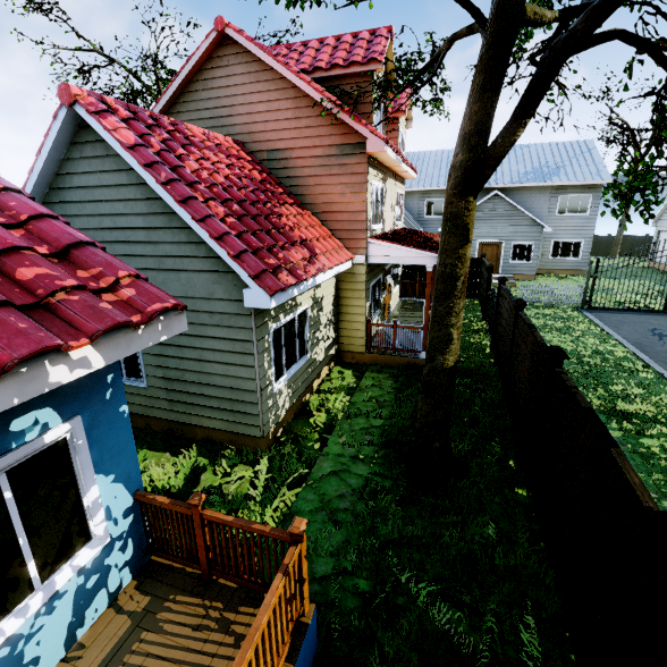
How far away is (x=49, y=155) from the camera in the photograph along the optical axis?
252 inches

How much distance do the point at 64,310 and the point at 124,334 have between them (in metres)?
0.42

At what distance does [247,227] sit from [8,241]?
14.6 feet

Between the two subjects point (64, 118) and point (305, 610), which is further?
point (64, 118)

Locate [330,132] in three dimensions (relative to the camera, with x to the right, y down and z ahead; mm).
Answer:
(-91, -5482, 9738)

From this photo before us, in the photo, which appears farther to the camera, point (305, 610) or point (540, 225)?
point (540, 225)

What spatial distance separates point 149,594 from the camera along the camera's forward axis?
382cm

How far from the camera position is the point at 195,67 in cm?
1016

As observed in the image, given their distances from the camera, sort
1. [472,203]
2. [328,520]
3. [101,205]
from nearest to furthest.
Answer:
[472,203] → [328,520] → [101,205]

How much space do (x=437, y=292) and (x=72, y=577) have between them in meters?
5.44

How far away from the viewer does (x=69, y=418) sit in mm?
3129

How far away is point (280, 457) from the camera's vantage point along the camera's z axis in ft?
24.0

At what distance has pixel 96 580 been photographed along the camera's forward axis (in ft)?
11.7

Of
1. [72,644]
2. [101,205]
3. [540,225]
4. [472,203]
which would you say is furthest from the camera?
[540,225]

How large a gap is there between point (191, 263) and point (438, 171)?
88.1ft

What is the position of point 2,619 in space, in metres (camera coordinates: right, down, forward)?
(-2.54, 2.20, 2.80)

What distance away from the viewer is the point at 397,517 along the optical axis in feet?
18.9

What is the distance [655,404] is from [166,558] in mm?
11306

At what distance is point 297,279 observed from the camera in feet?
22.6

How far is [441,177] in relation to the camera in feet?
90.5

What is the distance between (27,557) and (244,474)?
13.4ft

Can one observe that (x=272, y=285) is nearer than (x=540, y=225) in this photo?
Yes

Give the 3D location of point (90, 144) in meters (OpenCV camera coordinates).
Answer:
(-4.39, -3.40, 6.37)
